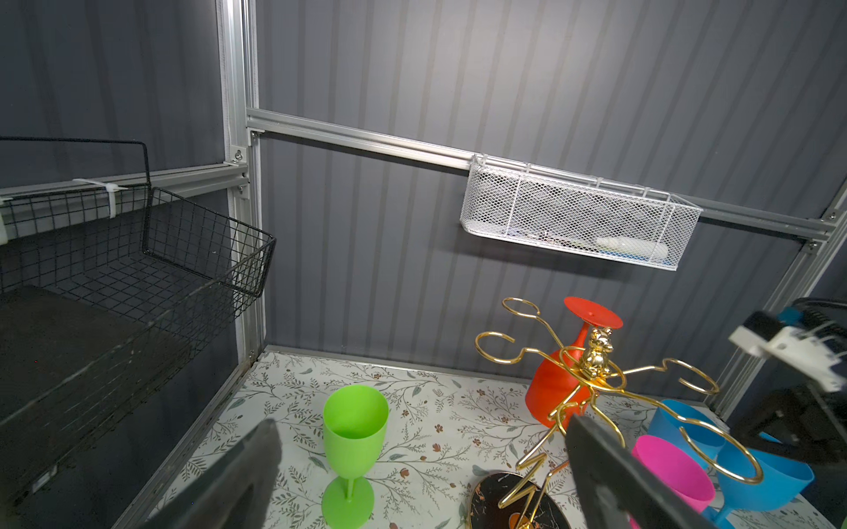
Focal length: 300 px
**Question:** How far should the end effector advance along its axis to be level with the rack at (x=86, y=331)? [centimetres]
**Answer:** 13.6 cm

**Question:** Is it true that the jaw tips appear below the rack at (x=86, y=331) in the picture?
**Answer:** yes

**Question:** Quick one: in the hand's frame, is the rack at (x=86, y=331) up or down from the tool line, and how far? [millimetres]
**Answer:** down: 67 mm

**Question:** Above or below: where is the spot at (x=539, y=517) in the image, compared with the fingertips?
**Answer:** below

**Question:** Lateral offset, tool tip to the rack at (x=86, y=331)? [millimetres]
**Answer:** left: 274 mm

